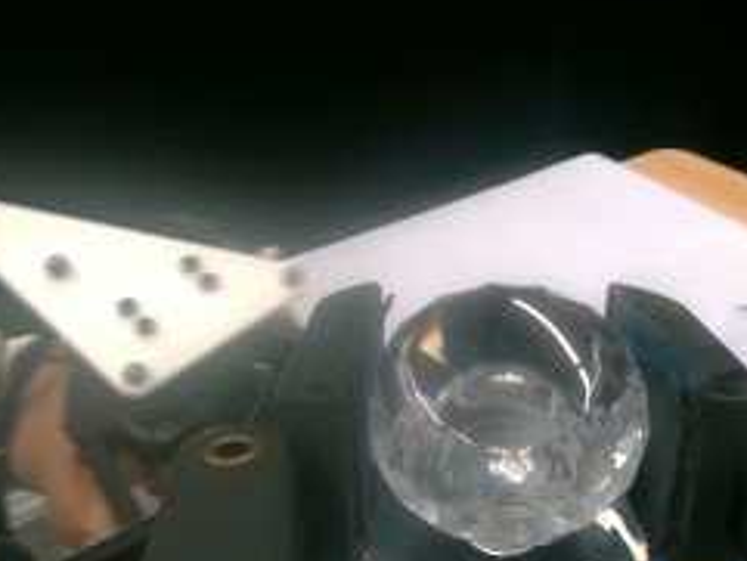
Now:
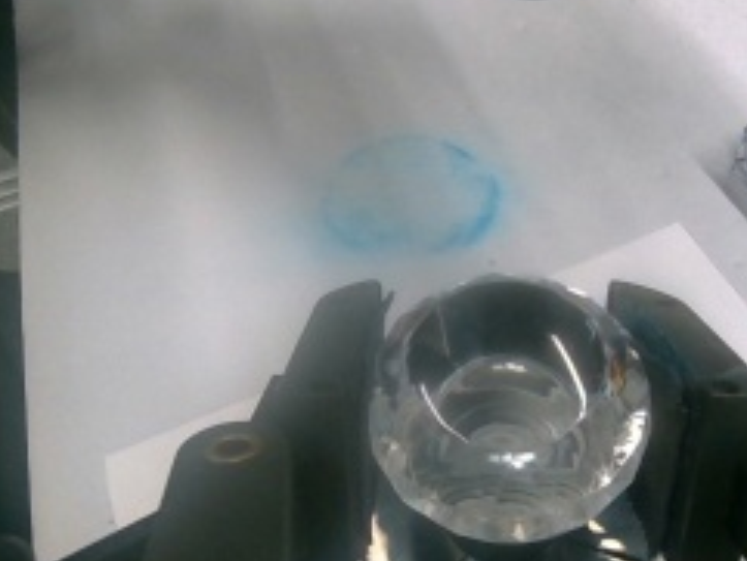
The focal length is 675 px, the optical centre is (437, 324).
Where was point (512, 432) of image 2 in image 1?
moved
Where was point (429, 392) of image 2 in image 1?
moved
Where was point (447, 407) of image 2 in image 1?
moved
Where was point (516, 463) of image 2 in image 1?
moved
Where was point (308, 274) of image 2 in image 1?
out of view
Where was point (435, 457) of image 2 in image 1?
moved
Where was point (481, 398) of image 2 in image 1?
moved
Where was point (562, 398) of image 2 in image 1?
moved
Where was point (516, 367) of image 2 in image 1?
moved
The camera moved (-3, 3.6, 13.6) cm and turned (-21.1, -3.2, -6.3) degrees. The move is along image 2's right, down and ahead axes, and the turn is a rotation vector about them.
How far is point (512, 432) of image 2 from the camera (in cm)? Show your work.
Same point in image 1: it moved, so can't triangulate
Depth ≈ 7.7 cm
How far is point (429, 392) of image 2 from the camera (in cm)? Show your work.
Same point in image 1: it moved, so can't triangulate
Depth ≈ 8.1 cm
